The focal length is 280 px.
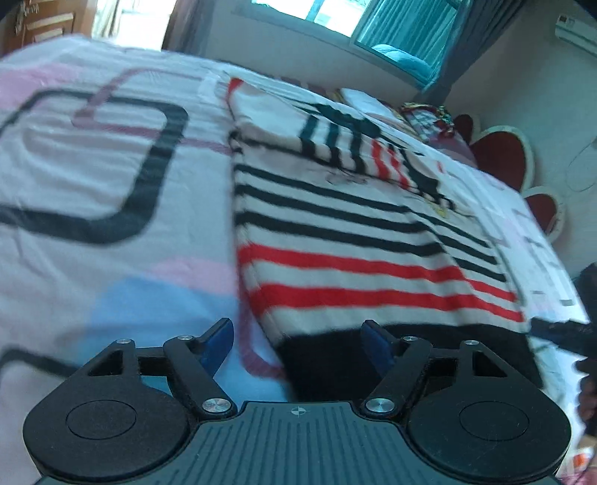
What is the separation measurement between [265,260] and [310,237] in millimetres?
49

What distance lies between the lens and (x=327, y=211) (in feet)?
0.783

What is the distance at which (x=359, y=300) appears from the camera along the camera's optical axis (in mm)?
186

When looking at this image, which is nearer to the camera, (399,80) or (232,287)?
(232,287)

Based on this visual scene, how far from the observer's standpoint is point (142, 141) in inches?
7.97

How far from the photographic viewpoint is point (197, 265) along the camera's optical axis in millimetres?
155

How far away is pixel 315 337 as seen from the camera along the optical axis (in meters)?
0.152

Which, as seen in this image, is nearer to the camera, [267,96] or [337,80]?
[267,96]

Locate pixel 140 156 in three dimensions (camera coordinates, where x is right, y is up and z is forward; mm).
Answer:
(-132, 84, 191)

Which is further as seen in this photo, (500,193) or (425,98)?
(425,98)

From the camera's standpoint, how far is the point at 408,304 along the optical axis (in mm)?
207

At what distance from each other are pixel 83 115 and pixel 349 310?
0.298 metres

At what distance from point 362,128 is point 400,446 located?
1.638ft

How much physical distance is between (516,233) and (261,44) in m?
1.832

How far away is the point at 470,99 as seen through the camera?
1.871 metres

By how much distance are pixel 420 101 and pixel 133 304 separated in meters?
2.508

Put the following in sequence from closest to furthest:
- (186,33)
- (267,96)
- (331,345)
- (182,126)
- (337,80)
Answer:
(331,345) → (182,126) → (267,96) → (186,33) → (337,80)

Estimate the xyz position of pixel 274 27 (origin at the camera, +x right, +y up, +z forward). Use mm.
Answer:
(-177, 1540, 1376)

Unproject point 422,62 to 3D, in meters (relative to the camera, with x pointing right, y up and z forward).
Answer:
(1.186, 1.913, 2.013)

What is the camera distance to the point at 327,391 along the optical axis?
13.6cm

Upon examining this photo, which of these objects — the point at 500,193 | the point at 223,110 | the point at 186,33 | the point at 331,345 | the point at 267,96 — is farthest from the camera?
the point at 186,33

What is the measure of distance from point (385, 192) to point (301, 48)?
1.842m

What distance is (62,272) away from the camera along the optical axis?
11.0 cm
